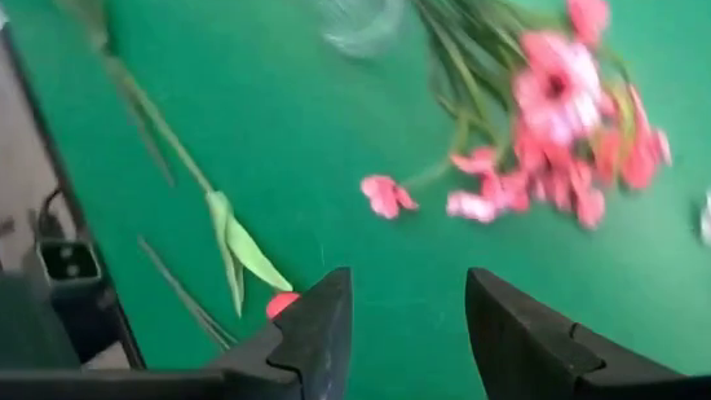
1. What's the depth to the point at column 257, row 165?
Looks like 33.1 cm.
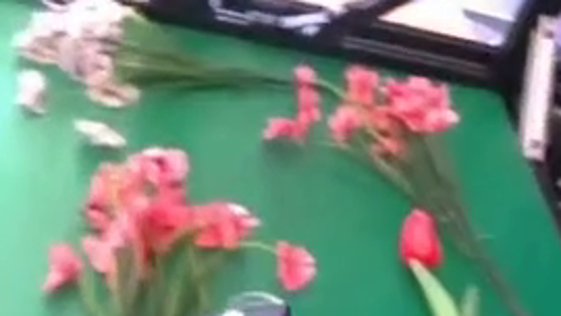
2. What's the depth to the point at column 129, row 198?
Looks like 45.6 cm.
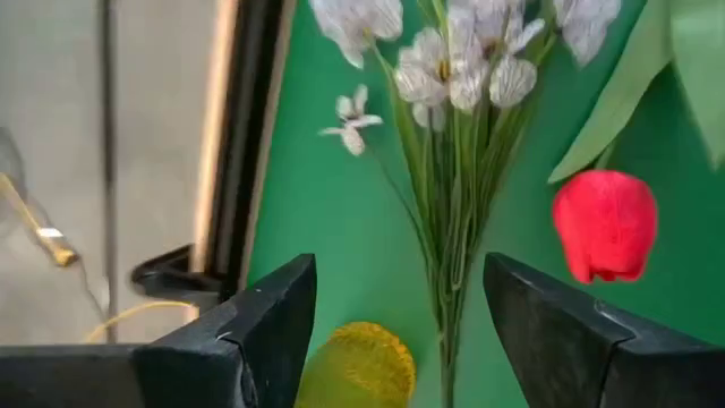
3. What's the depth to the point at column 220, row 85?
Looks like 22.0 cm.
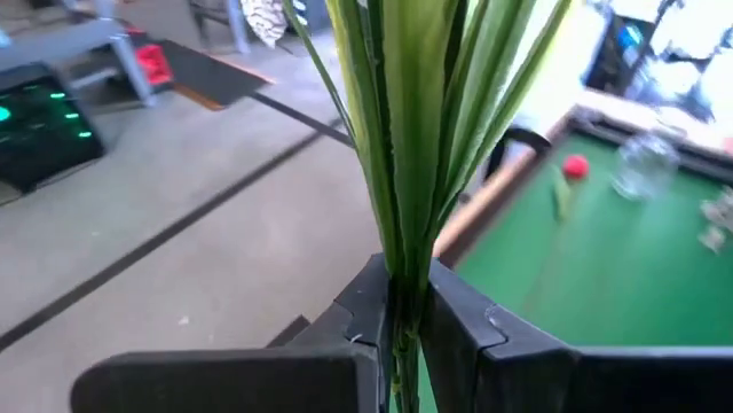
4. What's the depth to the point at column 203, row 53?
Looks like 303.1 cm.
